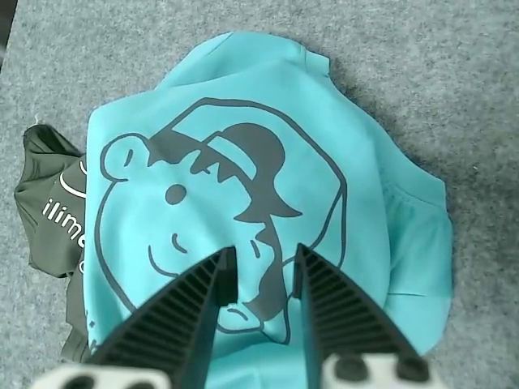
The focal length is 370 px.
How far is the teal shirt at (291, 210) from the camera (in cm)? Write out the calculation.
True size ~ 20.0 cm
Opposite edges: (86, 210), (445, 210)
Apparent size = 445 - 86 = 359 px
Distance from the camera = focal length * true size / apparent size = 370 * 20.0 / 359 = 20.6 cm
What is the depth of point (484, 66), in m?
0.250
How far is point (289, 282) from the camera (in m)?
0.185
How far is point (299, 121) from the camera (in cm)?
20.5
